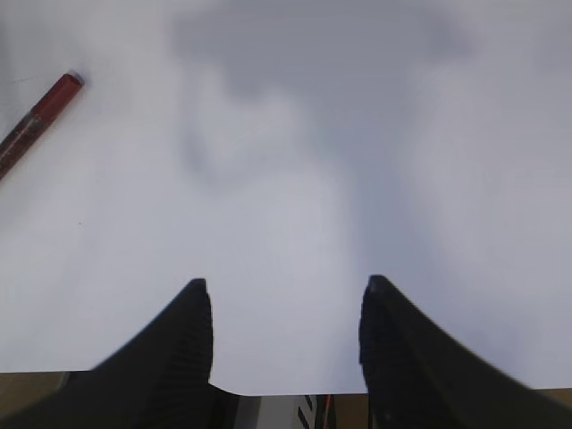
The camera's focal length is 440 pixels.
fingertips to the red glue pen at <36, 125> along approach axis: 17.7 centimetres
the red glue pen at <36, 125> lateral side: Left
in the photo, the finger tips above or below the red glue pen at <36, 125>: Below
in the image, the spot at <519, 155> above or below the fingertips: Above
